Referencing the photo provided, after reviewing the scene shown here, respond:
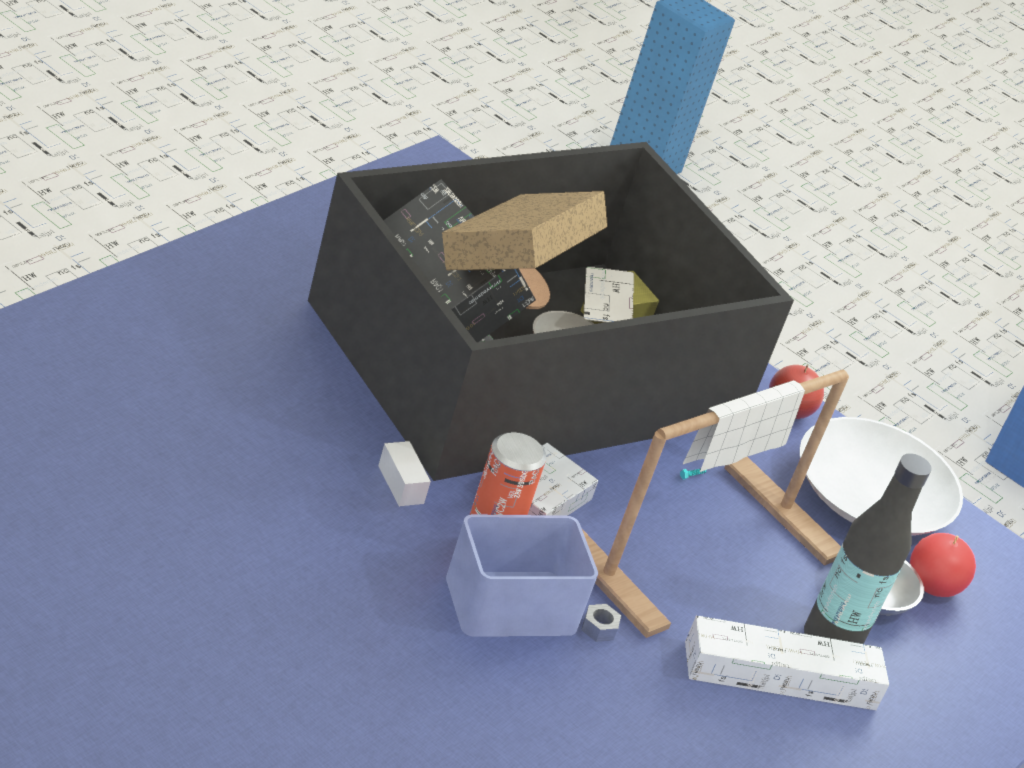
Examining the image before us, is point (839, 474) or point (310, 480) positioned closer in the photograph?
point (310, 480)

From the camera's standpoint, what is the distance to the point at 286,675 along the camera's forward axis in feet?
6.03

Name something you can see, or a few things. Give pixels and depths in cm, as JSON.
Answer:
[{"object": "card", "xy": [608, 295], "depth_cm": 232.2}, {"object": "block", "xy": [404, 473], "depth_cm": 204.1}]

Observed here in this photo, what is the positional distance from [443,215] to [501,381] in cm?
21.7

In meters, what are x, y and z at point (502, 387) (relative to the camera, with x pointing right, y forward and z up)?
(-0.009, 2.047, -0.003)

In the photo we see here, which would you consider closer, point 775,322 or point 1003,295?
point 775,322

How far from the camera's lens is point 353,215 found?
7.064 ft

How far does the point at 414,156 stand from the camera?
255.5cm

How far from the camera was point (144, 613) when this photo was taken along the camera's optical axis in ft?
6.08

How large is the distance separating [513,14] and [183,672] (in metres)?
2.64

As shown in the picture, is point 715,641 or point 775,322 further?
point 775,322

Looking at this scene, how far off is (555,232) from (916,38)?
2.73 meters

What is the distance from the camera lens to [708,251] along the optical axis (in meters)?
2.29

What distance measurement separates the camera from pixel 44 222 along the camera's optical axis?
3298mm

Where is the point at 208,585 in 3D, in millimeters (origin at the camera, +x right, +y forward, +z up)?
(-278, 1899, -184)

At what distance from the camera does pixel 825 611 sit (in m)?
2.01

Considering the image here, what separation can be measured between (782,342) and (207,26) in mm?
1245

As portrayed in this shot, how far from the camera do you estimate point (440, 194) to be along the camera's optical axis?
2.18 m
